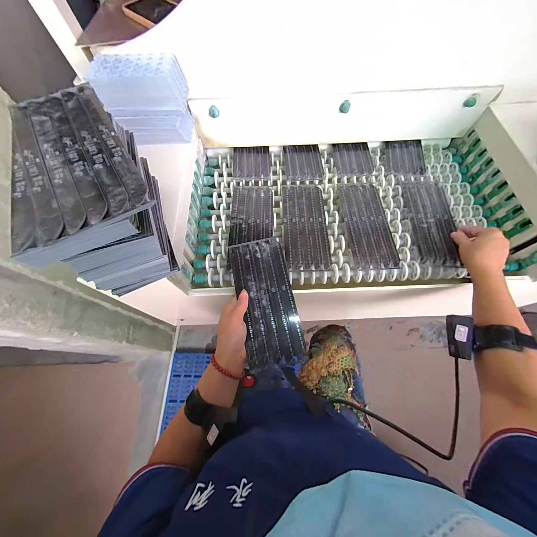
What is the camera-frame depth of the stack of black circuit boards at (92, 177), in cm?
31.5
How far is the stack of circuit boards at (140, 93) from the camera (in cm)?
46.3
